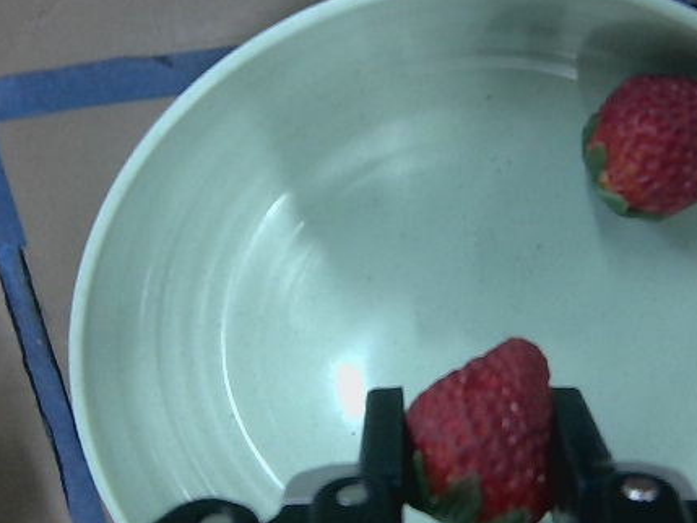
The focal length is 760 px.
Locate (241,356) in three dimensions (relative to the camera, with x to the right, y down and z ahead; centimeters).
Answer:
(-2.8, 2.5, 20.2)

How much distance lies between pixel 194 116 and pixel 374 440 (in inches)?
3.11

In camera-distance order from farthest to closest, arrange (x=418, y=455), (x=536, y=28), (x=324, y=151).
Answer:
(x=324, y=151), (x=536, y=28), (x=418, y=455)

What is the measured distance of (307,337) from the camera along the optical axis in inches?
7.85

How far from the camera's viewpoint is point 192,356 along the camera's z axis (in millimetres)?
201

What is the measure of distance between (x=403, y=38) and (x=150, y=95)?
0.211ft

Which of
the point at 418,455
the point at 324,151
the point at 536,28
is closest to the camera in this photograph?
the point at 418,455

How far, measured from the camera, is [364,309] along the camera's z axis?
196 mm

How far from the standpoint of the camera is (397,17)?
0.512 feet

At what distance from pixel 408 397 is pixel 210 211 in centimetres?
7.1

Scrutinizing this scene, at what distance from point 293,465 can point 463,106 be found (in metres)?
0.107

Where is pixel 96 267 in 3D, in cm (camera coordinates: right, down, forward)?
(-5.5, 0.1, 17.4)

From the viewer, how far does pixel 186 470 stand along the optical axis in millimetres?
208

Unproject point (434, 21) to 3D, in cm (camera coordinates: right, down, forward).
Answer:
(1.8, -5.0, 15.7)

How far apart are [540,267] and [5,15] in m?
0.140

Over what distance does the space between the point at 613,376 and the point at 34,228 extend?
0.154m

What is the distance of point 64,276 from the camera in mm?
204

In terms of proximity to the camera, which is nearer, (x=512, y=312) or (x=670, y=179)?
(x=670, y=179)

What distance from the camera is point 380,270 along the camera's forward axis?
192mm

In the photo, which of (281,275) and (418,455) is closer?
(418,455)

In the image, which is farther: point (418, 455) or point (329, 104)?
point (329, 104)

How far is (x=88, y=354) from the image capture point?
0.182 m

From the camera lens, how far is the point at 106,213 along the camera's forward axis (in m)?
0.169
